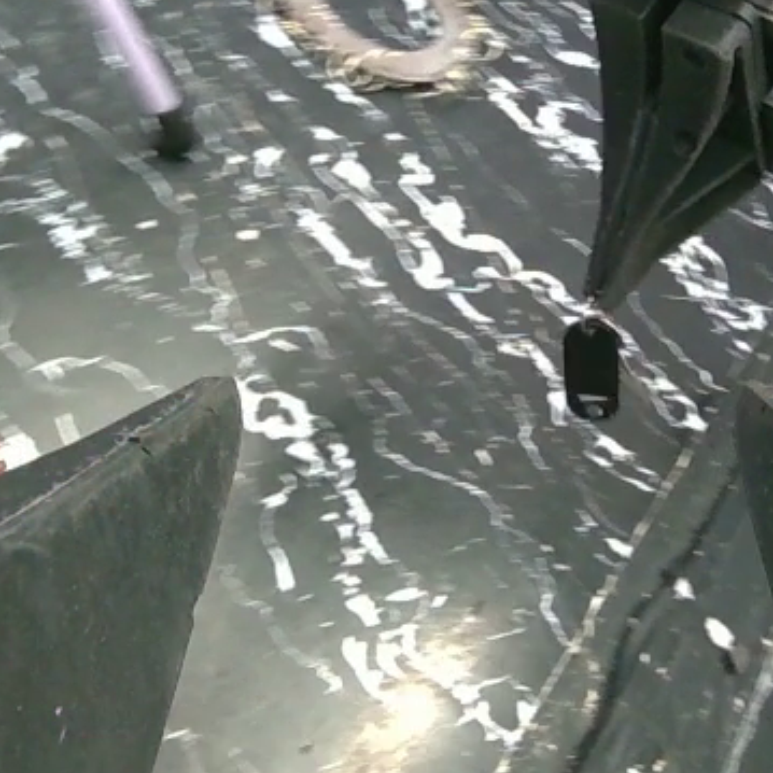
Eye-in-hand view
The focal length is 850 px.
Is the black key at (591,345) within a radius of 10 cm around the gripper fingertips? no
